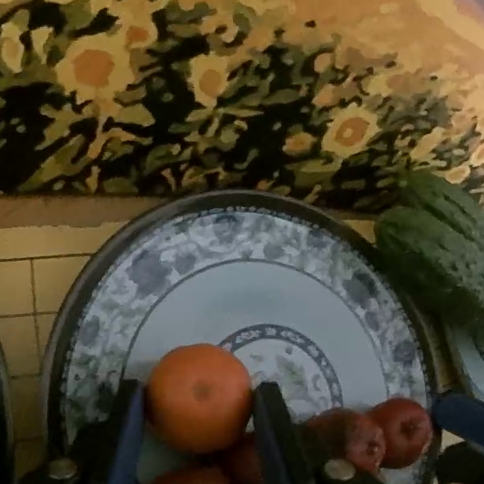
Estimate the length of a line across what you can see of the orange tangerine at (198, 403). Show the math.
Physical size ≈ 3.5 cm
Endpoints: (195, 344), (202, 455)
Size in pixels = sqrt((202 - 195)^2 + (455 - 344)^2) = 111 px
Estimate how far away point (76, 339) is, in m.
0.126
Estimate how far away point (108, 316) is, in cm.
13.6
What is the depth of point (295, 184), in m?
0.186
